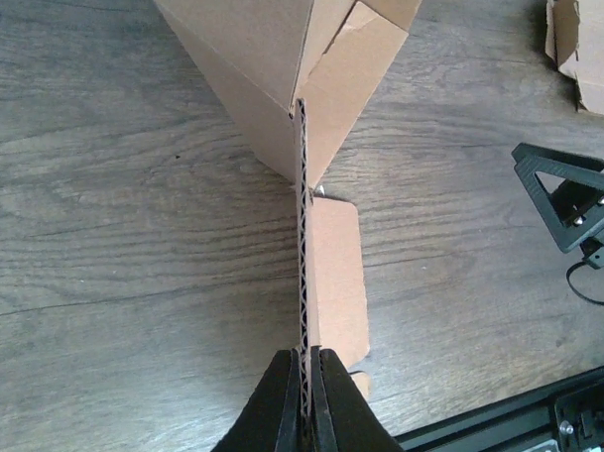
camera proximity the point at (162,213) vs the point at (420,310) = The point at (162,213).
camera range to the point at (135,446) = 31.8 cm.
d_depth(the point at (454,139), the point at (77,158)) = 13.2 cm.
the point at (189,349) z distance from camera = 34.0 cm.
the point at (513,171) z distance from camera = 48.3 cm.
